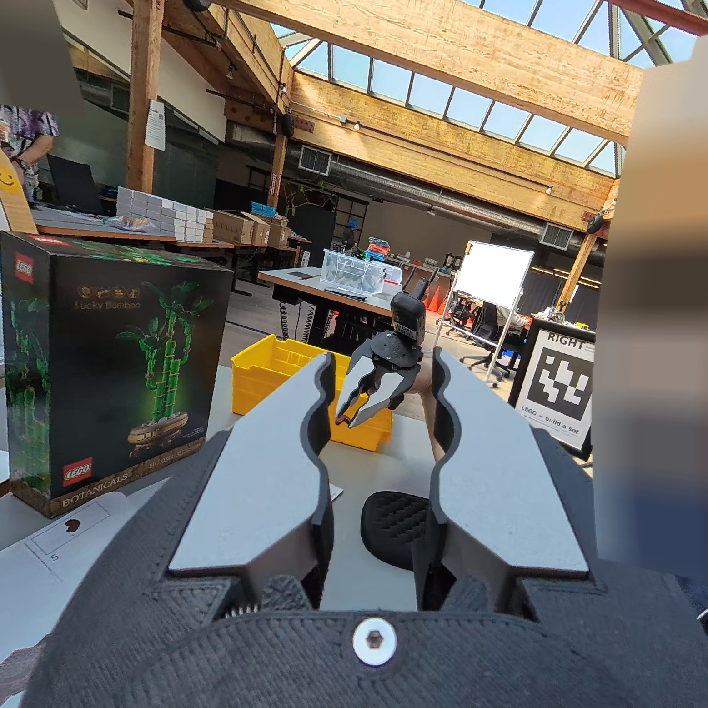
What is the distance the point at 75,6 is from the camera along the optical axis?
4.713m

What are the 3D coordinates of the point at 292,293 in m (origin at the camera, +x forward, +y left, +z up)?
(1.994, 0.299, 0.309)

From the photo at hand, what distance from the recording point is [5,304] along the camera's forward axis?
0.342 metres

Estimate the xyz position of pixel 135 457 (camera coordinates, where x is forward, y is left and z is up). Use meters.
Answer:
(0.442, 0.249, -0.122)

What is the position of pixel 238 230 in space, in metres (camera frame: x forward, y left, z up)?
(4.237, 1.198, 1.308)

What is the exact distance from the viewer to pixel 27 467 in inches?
14.84

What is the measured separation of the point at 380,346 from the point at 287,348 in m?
0.353

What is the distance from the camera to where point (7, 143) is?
2.469 m

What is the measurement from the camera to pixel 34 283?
1.051ft

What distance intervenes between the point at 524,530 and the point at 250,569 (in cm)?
5.0

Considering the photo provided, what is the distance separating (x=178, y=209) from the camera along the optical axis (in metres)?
3.192

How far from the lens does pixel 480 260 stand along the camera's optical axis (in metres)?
4.196

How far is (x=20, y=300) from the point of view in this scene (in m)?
0.332

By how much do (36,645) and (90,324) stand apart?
0.819ft

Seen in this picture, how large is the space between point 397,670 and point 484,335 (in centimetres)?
472.2

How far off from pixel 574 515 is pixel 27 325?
415 mm

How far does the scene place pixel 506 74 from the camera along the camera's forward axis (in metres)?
3.838
